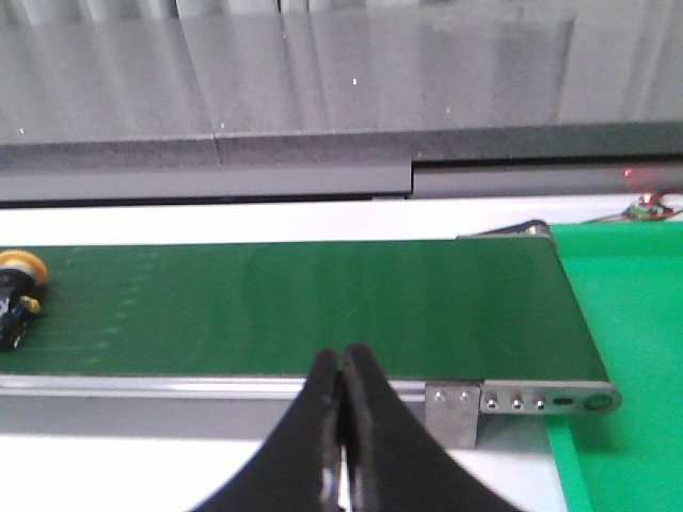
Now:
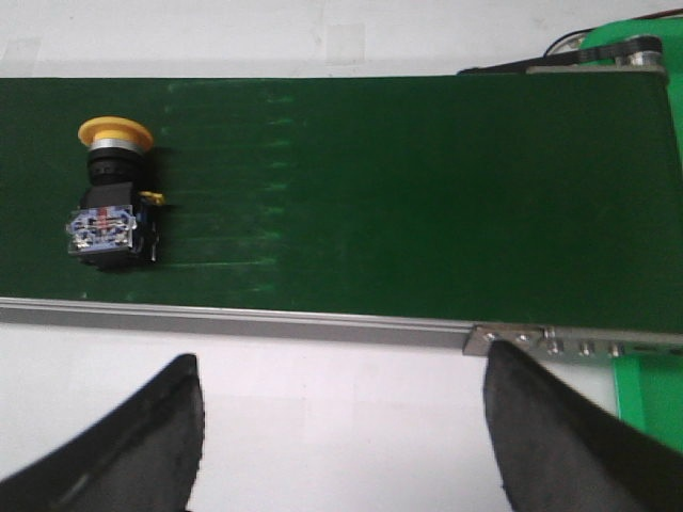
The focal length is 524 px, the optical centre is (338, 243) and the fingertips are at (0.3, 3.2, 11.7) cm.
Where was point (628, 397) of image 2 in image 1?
[567, 468]
